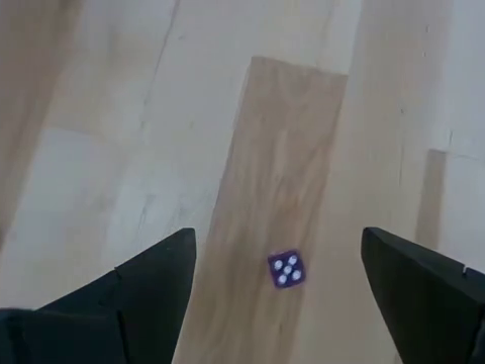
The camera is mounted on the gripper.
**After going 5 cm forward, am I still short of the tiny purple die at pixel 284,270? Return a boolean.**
False

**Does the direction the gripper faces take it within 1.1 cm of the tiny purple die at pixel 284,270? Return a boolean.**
False

